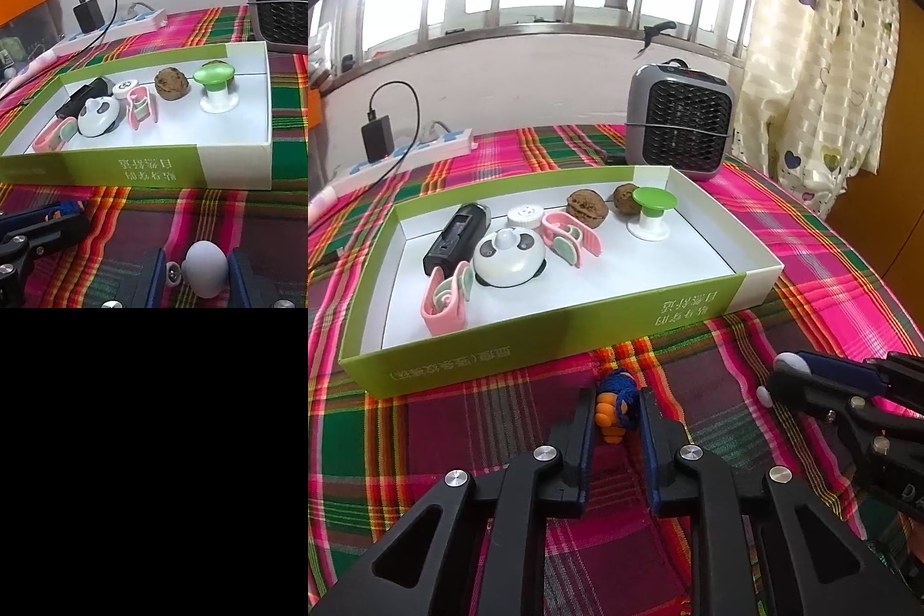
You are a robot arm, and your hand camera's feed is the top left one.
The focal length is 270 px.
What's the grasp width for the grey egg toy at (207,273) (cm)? 2cm, roughly.
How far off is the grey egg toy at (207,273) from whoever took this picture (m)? The camera is 0.11m from the grey egg toy at (207,273).
